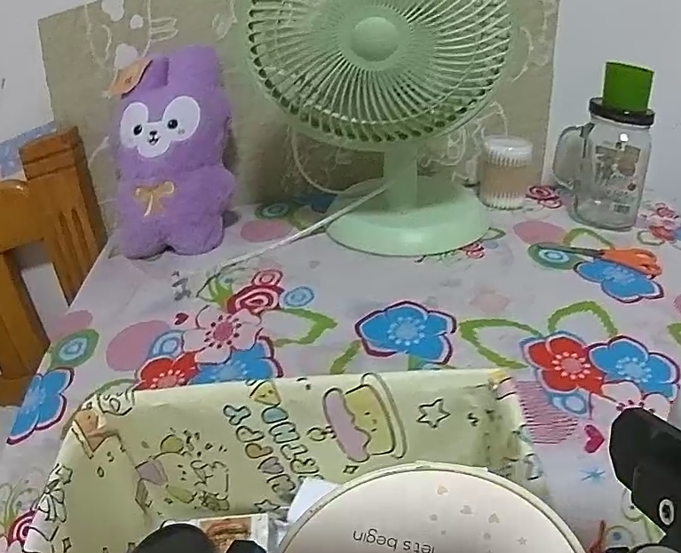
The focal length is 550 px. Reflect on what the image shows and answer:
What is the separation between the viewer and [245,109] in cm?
61.4

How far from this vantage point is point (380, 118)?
1.415ft

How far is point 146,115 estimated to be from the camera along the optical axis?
53.3 centimetres

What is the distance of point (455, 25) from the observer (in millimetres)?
381

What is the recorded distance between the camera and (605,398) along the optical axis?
336 mm

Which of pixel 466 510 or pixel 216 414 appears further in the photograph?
pixel 216 414

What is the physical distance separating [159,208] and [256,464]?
371mm

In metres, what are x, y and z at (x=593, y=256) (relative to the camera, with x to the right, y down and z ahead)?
(0.250, -0.029, 0.508)

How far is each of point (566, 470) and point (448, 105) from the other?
294 mm

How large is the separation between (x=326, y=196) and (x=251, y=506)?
1.507ft

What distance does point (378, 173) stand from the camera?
26.26 inches

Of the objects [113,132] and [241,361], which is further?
[113,132]

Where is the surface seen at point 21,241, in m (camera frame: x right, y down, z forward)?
(-0.404, -0.066, 0.611)

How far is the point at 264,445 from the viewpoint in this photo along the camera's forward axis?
0.776ft

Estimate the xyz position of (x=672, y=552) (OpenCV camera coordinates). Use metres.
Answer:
(0.043, 0.034, 0.054)

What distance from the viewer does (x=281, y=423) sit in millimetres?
233

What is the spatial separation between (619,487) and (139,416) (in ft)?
0.868

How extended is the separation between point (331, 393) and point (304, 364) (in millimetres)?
164

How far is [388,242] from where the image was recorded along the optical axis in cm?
52.7

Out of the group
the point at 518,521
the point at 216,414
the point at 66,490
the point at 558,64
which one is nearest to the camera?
the point at 518,521

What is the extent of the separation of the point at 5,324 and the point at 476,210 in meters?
0.631

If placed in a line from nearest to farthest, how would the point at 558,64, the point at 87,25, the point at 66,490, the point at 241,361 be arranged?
the point at 66,490 → the point at 241,361 → the point at 87,25 → the point at 558,64

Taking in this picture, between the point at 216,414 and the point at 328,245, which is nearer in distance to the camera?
the point at 216,414
